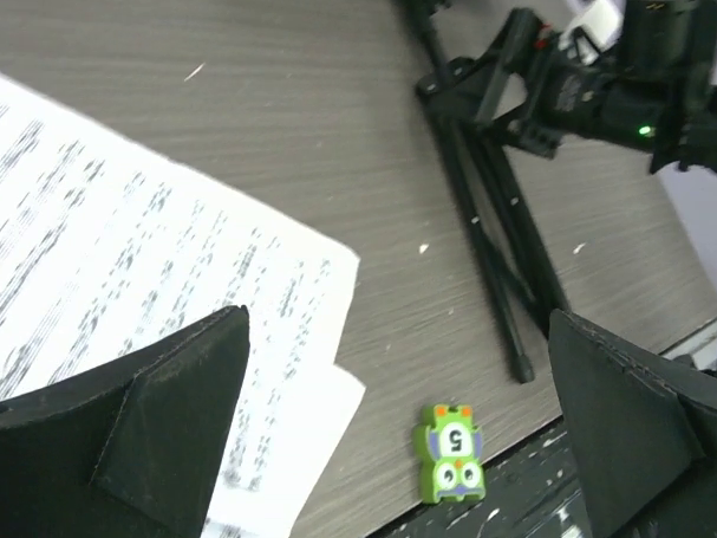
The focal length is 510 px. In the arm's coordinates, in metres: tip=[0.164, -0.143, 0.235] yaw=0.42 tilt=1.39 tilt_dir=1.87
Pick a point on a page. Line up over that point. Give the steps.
Page: at (80, 245)
Where the gripper would land: (208, 428)
Gap right in the picture ≈ -0.095 m
Gap up in the picture ≈ 0.098 m
Picture right, in the arm's axes = (cos(yaw), sin(yaw)) = (cos(0.42), sin(0.42)) = (0.913, 0.408)
Picture up, in the arm's axes = (-sin(yaw), cos(yaw)) = (-0.408, 0.913)
Move = gap right × picture right + gap up × picture up = -0.095 × (0.913, 0.408) + 0.098 × (-0.408, 0.913) = (-0.127, 0.051) m
New position = tip + move = (0.164, -0.143) + (-0.127, 0.051) = (0.037, -0.092) m
Distance to move = √((-0.127)² + 0.051²) = 0.137 m
Lined up already (within 0.02 m)? 0.137 ≥ 0.02, so no
